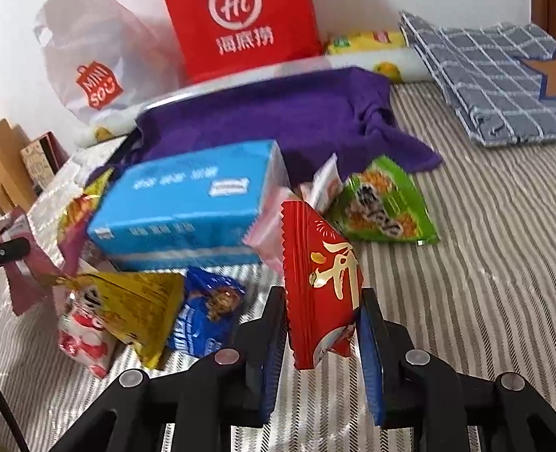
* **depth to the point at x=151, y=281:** 0.20 meters
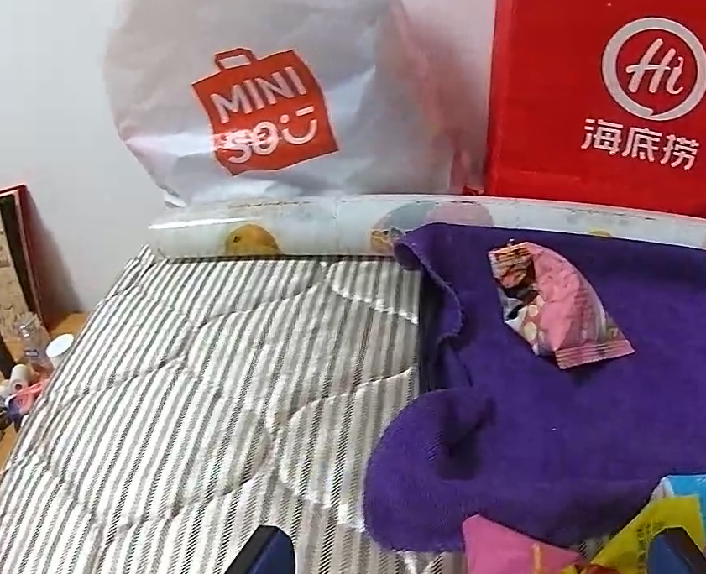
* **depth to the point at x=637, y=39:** 0.30 meters
